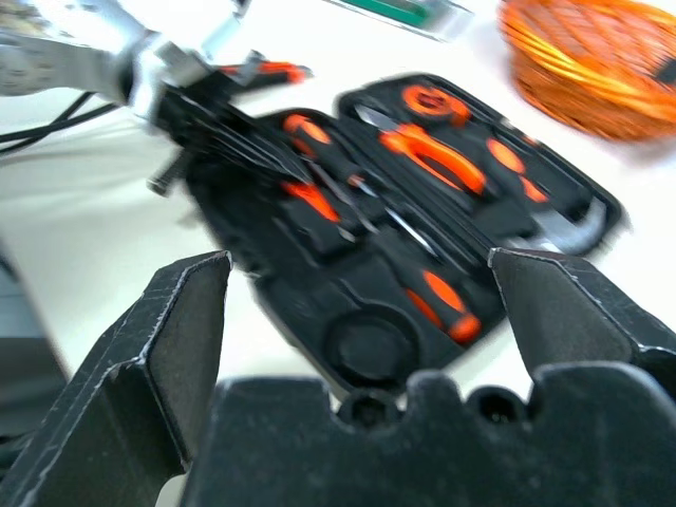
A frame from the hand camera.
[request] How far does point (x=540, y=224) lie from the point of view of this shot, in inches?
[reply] 11.8 inches
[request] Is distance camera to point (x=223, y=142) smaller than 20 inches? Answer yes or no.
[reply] yes
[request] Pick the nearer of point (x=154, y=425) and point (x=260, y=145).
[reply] point (x=154, y=425)
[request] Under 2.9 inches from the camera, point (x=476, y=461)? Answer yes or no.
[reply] yes
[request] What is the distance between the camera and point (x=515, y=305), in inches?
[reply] 3.6 inches
